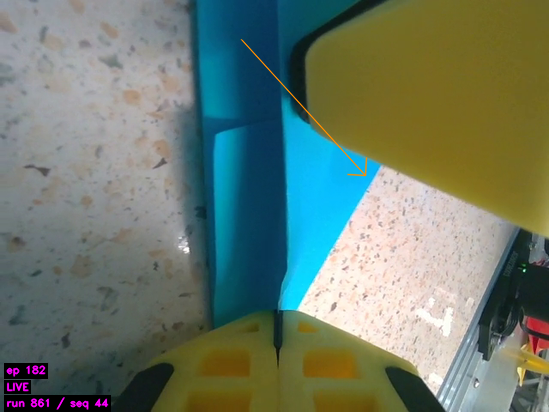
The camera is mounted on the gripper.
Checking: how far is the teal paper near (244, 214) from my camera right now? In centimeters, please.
8.4
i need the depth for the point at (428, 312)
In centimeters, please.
21.8
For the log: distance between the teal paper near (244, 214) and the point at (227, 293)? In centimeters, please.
2.1
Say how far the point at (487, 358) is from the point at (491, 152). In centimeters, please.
43.2
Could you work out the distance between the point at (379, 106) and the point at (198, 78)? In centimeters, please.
4.3
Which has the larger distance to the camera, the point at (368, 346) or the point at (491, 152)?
point at (368, 346)
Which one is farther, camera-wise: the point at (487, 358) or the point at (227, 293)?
point at (487, 358)
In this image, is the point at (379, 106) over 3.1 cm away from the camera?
yep
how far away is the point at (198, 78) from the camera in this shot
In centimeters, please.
7.3
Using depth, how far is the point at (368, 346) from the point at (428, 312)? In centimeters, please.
17.3
